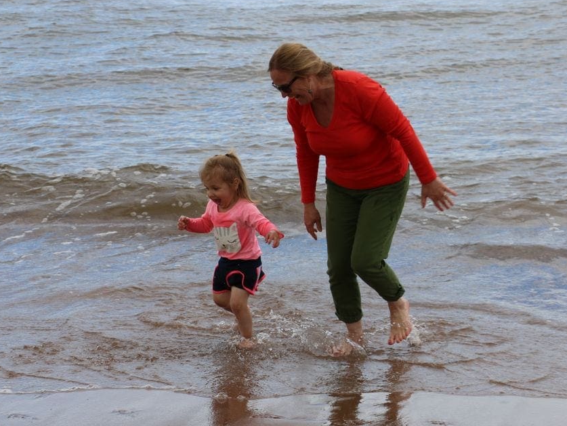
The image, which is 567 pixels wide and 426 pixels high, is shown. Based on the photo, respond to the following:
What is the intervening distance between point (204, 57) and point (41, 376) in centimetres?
1407

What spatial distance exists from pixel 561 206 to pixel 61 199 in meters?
5.31

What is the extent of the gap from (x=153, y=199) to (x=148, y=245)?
144 centimetres

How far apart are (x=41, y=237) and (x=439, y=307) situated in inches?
158

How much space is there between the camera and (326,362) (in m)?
4.76

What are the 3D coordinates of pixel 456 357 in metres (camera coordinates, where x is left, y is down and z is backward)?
(-1.01, 0.84, -4.69)

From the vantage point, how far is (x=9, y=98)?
1442cm

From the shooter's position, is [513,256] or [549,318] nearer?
[549,318]

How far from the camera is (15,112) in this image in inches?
529

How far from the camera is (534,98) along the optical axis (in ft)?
44.1

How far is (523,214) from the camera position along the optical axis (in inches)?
312

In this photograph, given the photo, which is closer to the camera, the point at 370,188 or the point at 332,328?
the point at 370,188

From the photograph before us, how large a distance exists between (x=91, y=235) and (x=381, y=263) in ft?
13.3

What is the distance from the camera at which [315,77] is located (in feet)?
13.6

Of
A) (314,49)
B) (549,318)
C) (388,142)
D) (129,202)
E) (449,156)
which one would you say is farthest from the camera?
(314,49)

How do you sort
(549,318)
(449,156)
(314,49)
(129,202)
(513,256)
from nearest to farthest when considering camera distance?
(549,318), (513,256), (129,202), (449,156), (314,49)

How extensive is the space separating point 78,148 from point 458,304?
6937 mm

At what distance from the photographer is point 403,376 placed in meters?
4.46

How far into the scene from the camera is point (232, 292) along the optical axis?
4.95 metres

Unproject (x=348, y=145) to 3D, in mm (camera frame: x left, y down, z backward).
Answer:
(-345, -357, -4278)

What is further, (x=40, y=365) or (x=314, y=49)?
(x=314, y=49)

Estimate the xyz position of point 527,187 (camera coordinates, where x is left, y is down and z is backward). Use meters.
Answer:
(-2.67, -0.28, -8.83)

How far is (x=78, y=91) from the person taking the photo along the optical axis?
49.5ft
